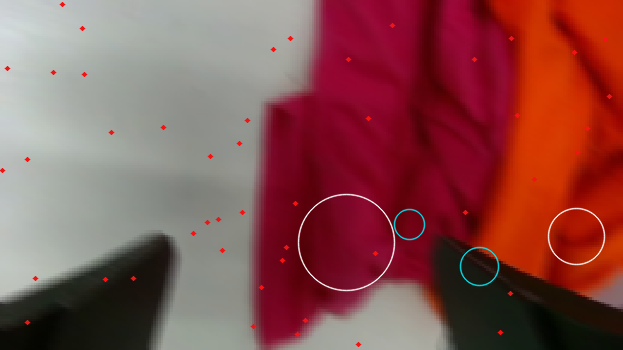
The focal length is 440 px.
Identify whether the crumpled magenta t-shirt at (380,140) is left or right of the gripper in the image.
Right, I think.

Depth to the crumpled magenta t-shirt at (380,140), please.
9.3 inches or so.

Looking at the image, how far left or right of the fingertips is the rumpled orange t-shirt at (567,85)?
It's 5.6 inches right.

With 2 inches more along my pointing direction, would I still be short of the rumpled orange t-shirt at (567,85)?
Yes

